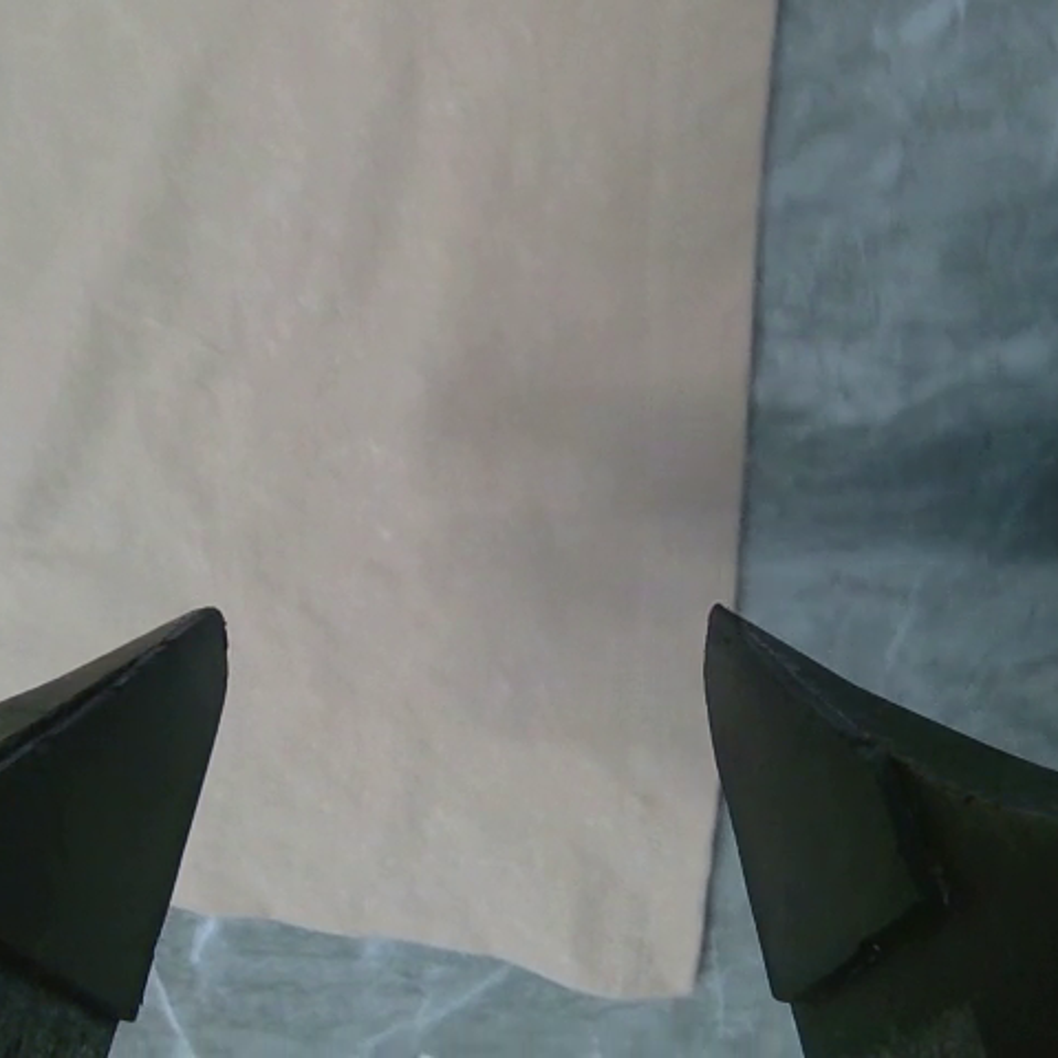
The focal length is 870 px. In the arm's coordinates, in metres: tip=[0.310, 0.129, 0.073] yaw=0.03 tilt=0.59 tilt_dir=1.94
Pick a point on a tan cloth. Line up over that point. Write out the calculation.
Tan cloth: pixel (325, 320)
Where the gripper would land: (528, 520)
Gap right in the picture ≈ -0.048 m
Gap up in the picture ≈ 0.046 m
Picture right, in the arm's axes = (cos(yaw), sin(yaw)) = (cos(0.03), sin(0.03)) = (1.000, 0.030)
Picture up, in the arm's axes = (-sin(yaw), cos(yaw)) = (-0.030, 1.000)
Move = gap right × picture right + gap up × picture up = -0.048 × (1.000, 0.030) + 0.046 × (-0.030, 1.000) = (-0.049, 0.045) m
New position = tip + move = (0.310, 0.129) + (-0.049, 0.045) = (0.261, 0.174) m
Distance to move = √((-0.049)² + 0.045²) = 0.067 m
Lined up before moving (within 0.02 m)? 0.067 ≥ 0.02, so no
